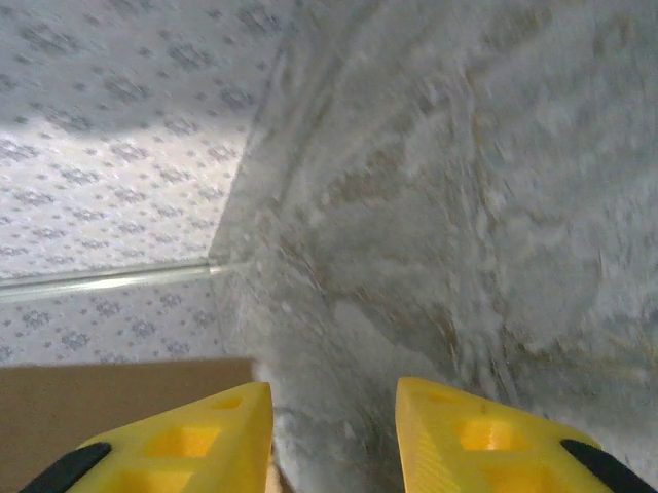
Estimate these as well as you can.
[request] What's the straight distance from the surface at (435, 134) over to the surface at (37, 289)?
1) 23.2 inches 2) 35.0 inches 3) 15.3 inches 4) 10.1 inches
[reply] 2
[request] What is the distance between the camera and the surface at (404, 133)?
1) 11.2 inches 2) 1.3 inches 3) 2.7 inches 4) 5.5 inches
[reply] 1
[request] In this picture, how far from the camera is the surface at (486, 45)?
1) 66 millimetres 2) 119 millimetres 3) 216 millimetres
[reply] 3
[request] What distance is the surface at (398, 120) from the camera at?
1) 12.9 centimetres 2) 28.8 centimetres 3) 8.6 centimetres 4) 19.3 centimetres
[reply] 2
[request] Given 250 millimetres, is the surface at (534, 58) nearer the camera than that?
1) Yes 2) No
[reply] 1
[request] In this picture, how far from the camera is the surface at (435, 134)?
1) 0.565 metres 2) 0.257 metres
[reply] 2
